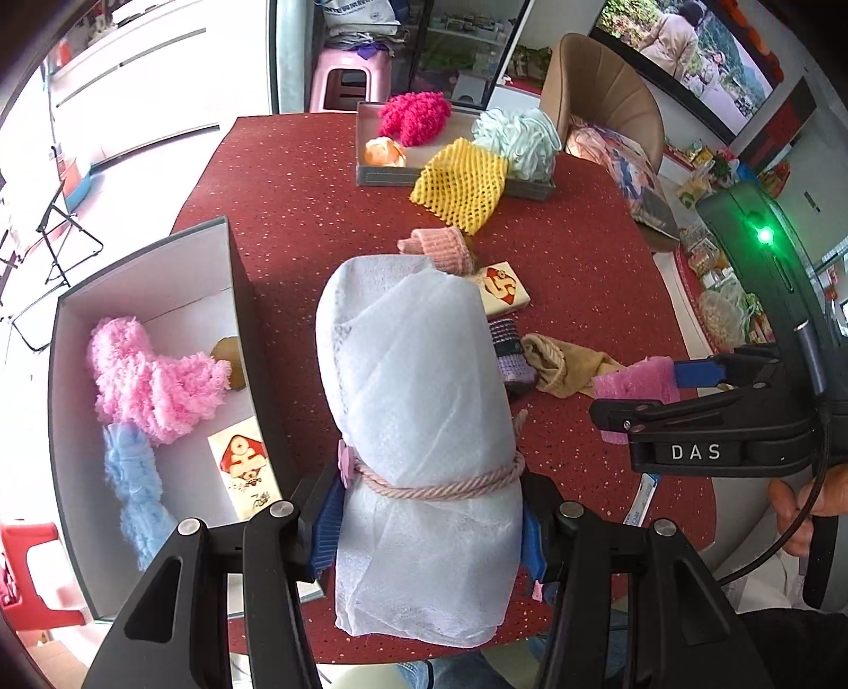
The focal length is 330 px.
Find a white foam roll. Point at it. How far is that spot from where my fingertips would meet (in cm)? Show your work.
Where the fingertips would meet: pixel (426, 447), depth: about 13.1 cm
White foam roll: pixel (419, 424), depth: about 7.8 cm
Ahead = object depth - fingertip depth = 7.8 - 13.1 = -5.3 cm
Right of the fingertips: about -0.2 cm
Down from the fingertips: about -2.0 cm
Distance = sqrt(ahead^2 + right^2 + down^2) = sqrt((-5.3)^2 + (-0.2)^2 + (-2.0)^2) = 5.7 cm
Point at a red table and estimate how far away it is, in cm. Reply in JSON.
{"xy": [297, 212], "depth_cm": 34.0}
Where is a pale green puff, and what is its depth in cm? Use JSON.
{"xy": [517, 141], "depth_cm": 33.2}
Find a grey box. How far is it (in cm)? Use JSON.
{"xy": [159, 297], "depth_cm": 23.7}
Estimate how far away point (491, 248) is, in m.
0.375
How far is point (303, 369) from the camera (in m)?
0.279
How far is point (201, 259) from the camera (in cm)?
23.2
